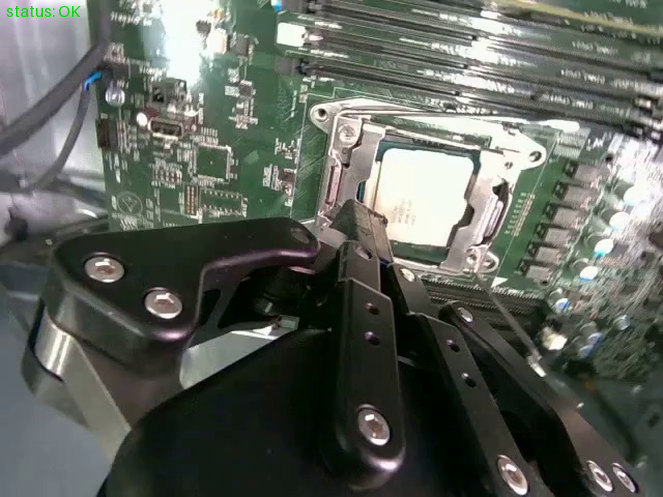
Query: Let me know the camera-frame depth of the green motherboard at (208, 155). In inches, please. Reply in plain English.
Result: The image puts the green motherboard at (208, 155) at a depth of 7.3 in.
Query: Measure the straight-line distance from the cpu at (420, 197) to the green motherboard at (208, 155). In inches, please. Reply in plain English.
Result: The green motherboard at (208, 155) lies at a distance from the cpu at (420, 197) of about 3.8 in.
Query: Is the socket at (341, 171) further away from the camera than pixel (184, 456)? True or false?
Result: true
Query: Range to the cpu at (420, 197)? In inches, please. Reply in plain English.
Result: Along the camera's viewing axis, the cpu at (420, 197) is 7.1 in out.
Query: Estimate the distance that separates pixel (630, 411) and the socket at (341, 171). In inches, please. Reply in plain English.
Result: The vector from pixel (630, 411) to the socket at (341, 171) has a length of 7.9 in.
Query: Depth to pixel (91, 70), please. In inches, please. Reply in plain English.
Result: The image puts pixel (91, 70) at a depth of 5.8 in.
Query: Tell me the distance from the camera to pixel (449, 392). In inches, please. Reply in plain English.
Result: Pixel (449, 392) is at a depth of 3.2 in.
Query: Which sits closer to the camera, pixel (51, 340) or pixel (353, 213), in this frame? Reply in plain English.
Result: Between pixel (51, 340) and pixel (353, 213), the one closer to the camera is pixel (51, 340).
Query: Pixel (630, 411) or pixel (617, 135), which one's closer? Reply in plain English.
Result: The nearer to the camera, of pixel (617, 135) and pixel (630, 411), is pixel (617, 135).
